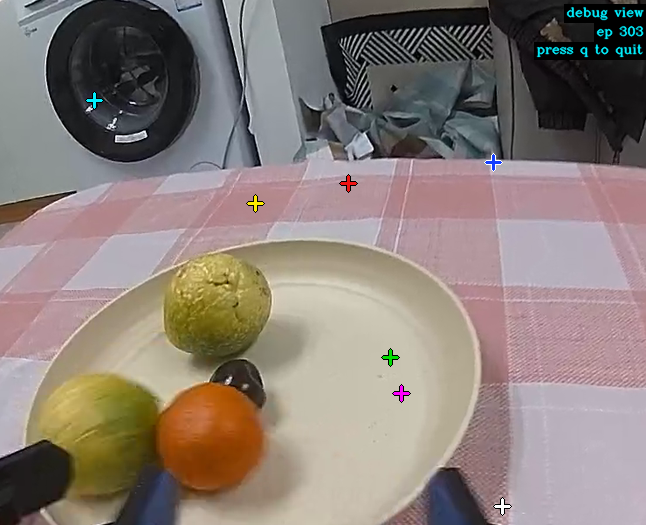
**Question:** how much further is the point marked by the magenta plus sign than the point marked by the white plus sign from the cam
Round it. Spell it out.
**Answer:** six centimetres

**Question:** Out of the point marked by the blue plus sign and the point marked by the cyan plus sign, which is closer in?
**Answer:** the point marked by the blue plus sign

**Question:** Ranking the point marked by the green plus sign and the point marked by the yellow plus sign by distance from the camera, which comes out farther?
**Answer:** the point marked by the yellow plus sign

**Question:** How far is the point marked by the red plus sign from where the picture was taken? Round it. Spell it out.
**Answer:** forty-four centimetres

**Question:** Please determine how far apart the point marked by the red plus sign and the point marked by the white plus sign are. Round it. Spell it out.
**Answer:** thirty-one centimetres

